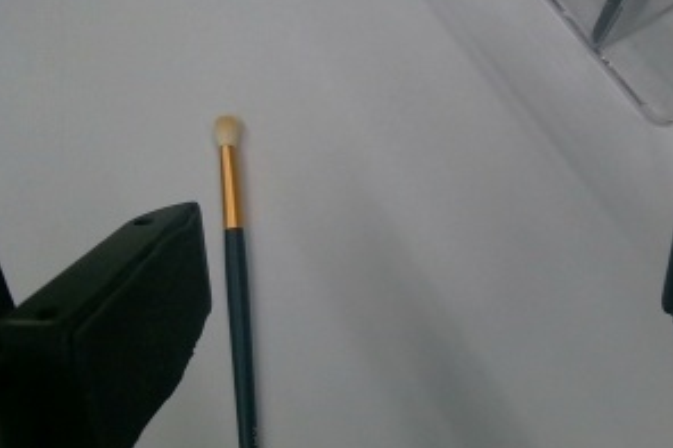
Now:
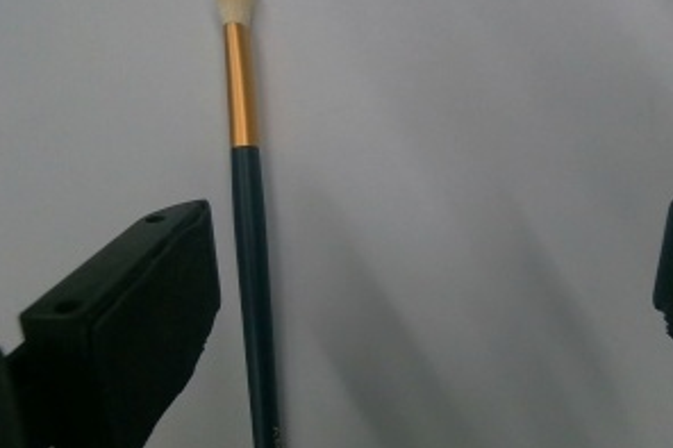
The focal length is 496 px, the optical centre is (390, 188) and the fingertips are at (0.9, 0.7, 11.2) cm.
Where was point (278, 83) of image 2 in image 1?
[258, 184]
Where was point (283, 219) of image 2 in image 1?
[264, 280]
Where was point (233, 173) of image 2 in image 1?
[225, 247]
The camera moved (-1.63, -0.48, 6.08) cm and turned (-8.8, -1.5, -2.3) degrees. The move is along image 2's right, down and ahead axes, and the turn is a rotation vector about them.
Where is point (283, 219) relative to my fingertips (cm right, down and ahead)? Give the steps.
Same point in image 1: (264, 280)
Lens distortion: small
With the camera's turn undone = (264, 280) rotated by (8.8, 1.5, 2.3) degrees = (278, 198)
Parallax in y = 198 - 219 = -21 px
Pixels from centre = 198 - 188 = 10 px
Depth = (focal length * move down - pixels from centre * move ahead) / parallax = (496 * (-0.48) - 10 * 6.08) / (-21) = (-238.08 - 60.8) / (-21) = -298.88 / (-21) = 14.2 cm
Right of the camera = (x - centre x) * depth / focal length = (283 - 390) * 14.2 / 496 = -3.1 cm
Down from the camera = (y - centre y) * depth / focal length = (219 - 188) * 14.2 / 496 = 0.9 cm
From the fingertips = (right, down, depth) - fingertips = (-3.1, 0.9, 14.2) - (0.9, 0.7, 11.2) = (-4.0, 0.2, 3.0) cm
If I closed now, would that point be between the fingertips? no
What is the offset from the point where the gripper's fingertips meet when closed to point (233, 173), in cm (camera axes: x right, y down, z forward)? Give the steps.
Same point in image 1: (225, 247)
Lens distortion: small
With the camera's turn undone = (225, 247) rotated by (8.8, 1.5, 2.3) degrees = (239, 164)
Parallax in y = 164 - 173 = -9 px, too small to triangulate
Depth ≈ 13.4 cm
Right of the camera = (x - centre x) * depth / focal length = (233 - 390) * 13.4 / 496 = -4.2 cm
Down from the camera = (y - centre y) * depth / focal length = (173 - 188) * 13.4 / 496 = -0.4 cm
From the fingertips = (right, down, depth) - fingertips = (-4.2, -0.4, 13.4) - (0.9, 0.7, 11.2) = (-5.1, -1.1, 2.2) cm
If I closed now, would that point be between the fingertips? no
